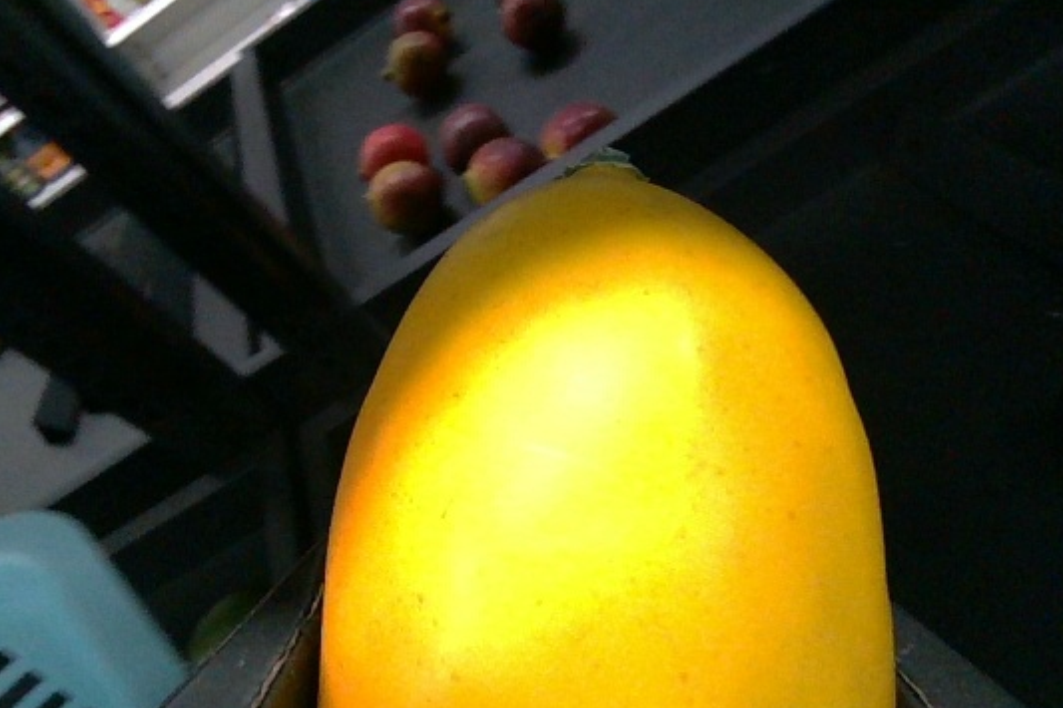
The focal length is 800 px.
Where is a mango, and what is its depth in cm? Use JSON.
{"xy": [603, 503], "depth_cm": 6.2}
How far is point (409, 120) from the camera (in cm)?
102.8
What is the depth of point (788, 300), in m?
0.073
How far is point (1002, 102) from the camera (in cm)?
63.2
